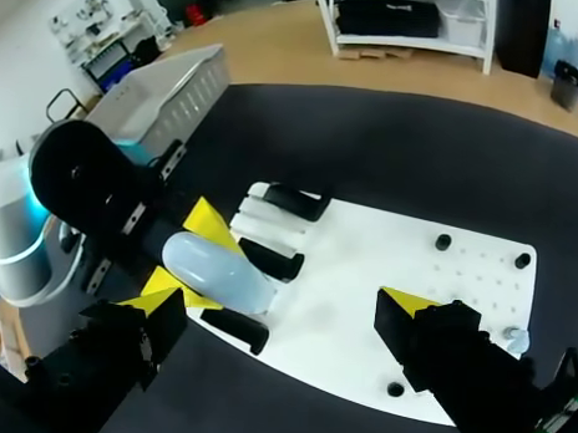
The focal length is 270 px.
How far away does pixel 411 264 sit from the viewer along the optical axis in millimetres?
195

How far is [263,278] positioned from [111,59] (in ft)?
13.396

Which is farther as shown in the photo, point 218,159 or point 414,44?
point 414,44

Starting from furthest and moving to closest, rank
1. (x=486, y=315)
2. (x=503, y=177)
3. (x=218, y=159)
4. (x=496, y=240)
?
(x=218, y=159)
(x=503, y=177)
(x=496, y=240)
(x=486, y=315)

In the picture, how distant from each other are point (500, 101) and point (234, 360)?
1744 millimetres

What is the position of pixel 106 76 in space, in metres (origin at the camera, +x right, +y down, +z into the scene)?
(-2.430, -1.803, 2.497)

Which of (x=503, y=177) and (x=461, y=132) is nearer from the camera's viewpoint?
(x=503, y=177)

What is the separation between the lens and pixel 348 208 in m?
0.237

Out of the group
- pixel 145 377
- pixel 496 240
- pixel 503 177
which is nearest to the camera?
pixel 145 377

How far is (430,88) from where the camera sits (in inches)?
49.87

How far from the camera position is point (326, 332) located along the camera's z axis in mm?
191

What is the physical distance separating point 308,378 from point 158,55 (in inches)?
170.12

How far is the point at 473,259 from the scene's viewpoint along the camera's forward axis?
0.177 metres

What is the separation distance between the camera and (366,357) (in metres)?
0.172

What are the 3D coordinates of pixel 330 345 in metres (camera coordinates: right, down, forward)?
(0.032, 0.100, 0.185)

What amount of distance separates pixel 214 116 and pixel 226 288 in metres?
0.353

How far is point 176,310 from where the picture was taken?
9.8cm

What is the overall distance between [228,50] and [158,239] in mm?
2760

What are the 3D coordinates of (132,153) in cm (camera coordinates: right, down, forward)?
(-22.9, -8.9, 33.0)

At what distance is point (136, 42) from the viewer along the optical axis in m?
2.910

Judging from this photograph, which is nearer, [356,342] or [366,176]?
[356,342]

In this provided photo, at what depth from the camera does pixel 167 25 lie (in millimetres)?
3248

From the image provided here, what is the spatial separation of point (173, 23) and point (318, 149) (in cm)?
488.4
